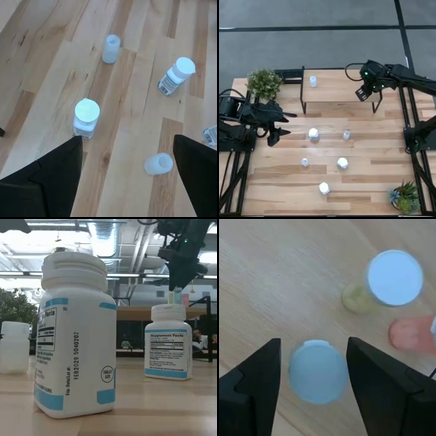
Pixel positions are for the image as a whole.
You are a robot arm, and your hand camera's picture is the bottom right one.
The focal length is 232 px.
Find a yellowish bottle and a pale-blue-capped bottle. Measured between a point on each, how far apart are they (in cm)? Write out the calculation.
Yellowish bottle: at (387, 282), depth: about 10.5 cm
Pale-blue-capped bottle: at (316, 371), depth: about 9.9 cm
Offset across the image: about 5.1 cm
Depth offset = 10.5 - 9.9 = 0.6 cm
Distance = sqrt(offset across the image^2 + depth offset^2) = sqrt(5.1^2 + 0.6^2) = 5.1 cm
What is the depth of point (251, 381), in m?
0.065
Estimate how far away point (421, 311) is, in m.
0.167
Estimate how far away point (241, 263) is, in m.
0.167
